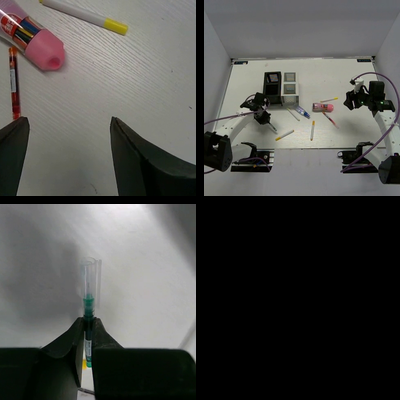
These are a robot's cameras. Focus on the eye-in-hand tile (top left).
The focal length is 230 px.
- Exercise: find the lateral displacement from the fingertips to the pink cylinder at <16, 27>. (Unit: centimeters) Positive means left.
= 6.7
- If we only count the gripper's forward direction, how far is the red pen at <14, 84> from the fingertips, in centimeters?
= 12.2
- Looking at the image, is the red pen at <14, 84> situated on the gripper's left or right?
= left
